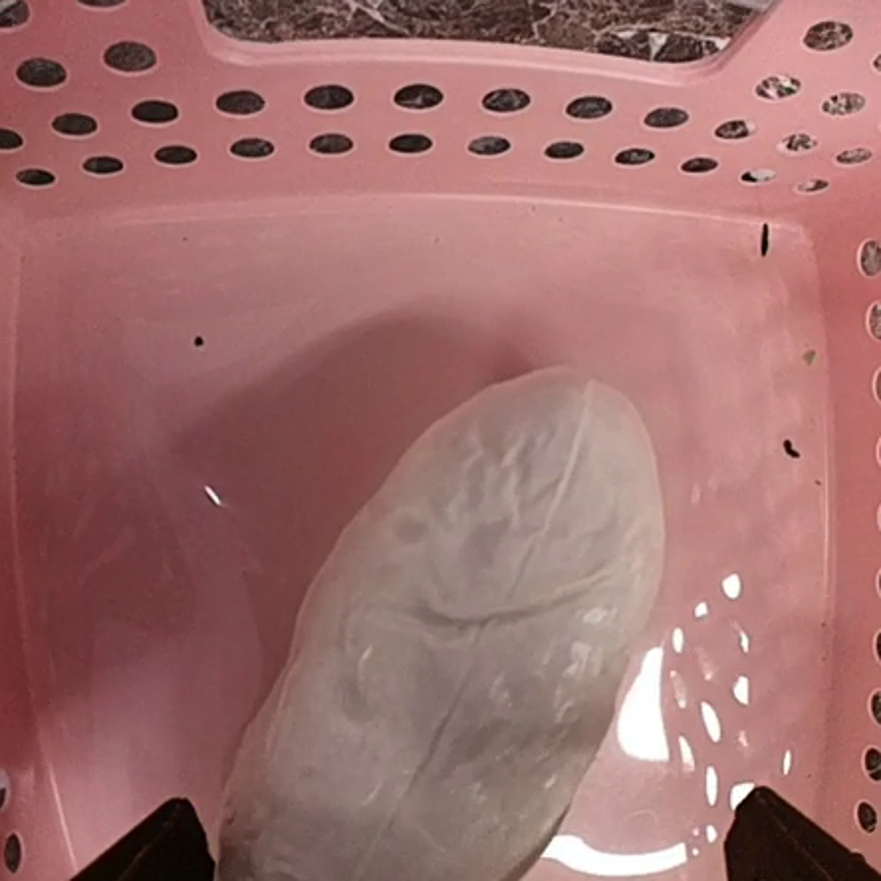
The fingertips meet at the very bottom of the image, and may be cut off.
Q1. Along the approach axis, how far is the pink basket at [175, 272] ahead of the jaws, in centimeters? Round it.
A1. ~7 cm

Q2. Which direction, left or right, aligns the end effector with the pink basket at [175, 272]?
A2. left

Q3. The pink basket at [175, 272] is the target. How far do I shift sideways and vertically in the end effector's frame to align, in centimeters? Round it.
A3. 6 cm left and 7 cm up

